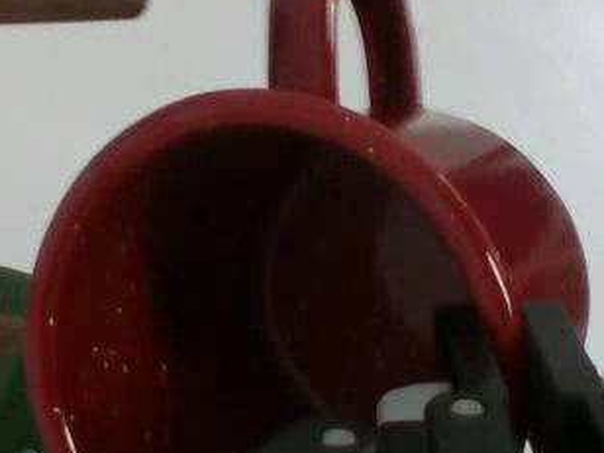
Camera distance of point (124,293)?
237mm

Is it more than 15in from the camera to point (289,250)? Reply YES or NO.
NO

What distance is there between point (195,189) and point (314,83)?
44mm

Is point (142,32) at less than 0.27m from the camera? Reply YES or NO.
NO

